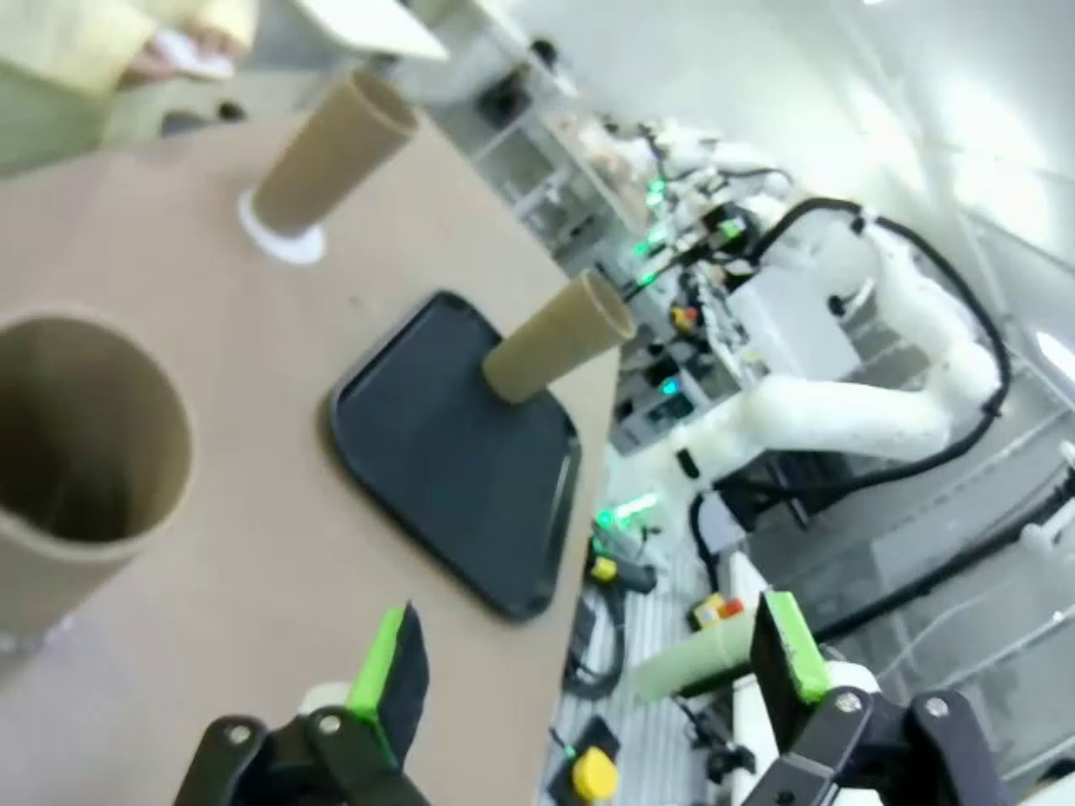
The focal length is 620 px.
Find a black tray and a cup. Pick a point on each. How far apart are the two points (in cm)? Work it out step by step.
Black tray: pixel (476, 471), depth ~ 57.5 cm
Cup: pixel (583, 319), depth ~ 60.7 cm
Difference across the image ~ 18.0 cm
Depth difference = 60.7 - 57.5 = 3.2 cm
Distance = sqrt(difference across the image**2 + depth difference**2) = sqrt(18.0**2 + 3.2**2) = 18.3 cm
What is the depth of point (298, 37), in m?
2.813
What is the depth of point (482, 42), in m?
3.562
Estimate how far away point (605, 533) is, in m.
1.006
